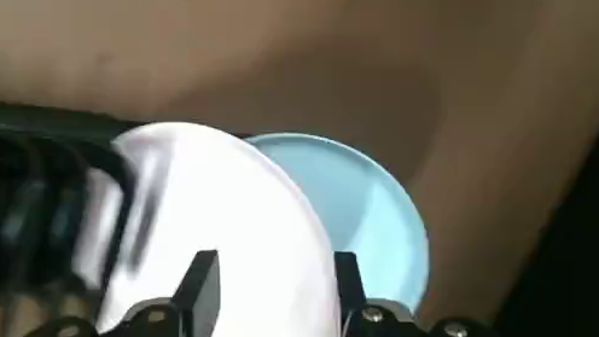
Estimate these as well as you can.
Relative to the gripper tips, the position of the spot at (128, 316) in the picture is lower.
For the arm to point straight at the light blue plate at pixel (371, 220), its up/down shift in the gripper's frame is 0.051 m down.
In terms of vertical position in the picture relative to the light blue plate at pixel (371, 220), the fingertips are further down.
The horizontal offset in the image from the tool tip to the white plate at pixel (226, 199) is 0.036 m to the left.
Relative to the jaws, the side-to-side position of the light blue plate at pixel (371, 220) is 0.057 m to the right.
